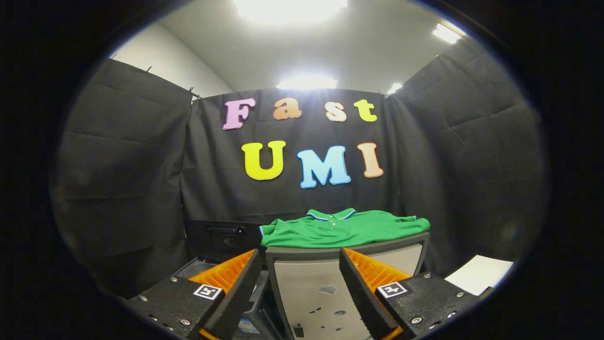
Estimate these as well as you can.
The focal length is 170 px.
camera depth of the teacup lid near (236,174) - No teacup lid in view
